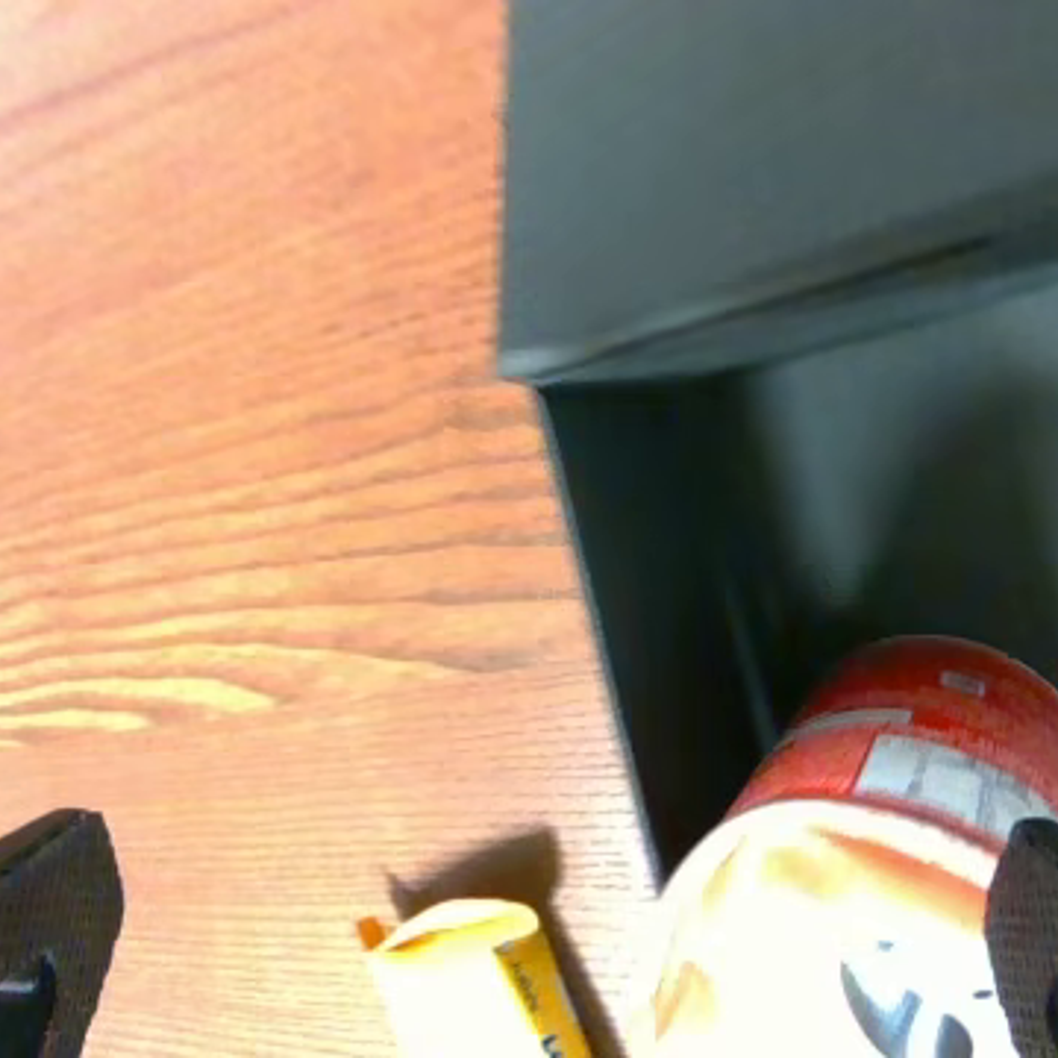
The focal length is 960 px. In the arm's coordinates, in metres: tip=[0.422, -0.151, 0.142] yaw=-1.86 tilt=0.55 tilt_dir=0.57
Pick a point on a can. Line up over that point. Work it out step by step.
Can: pixel (821, 950)
Spot straight below the gripper: (805, 610)
Error right in the image ≈ 0.022 m
Error up in the image ≈ -0.027 m
Image right, in the arm's axes = (cos(yaw), sin(yaw)) = (cos(-1.86), sin(-1.86)) = (-0.285, -0.958)
Image up, in the arm's axes = (-sin(yaw), cos(yaw)) = (0.958, -0.285)
Move = error right × image right + error up × image up = 0.022 × (-0.285, -0.958) + (-0.027) × (0.958, -0.285) = (-0.032, -0.013) m
Goal = tip + move = (0.422, -0.151) + (-0.032, -0.013) = (0.390, -0.164) m
Distance to move = √((-0.032)² + (-0.013)²) = 0.035 m
Lined up before moving (within 0.02 m)? 0.035 ≥ 0.02, so no
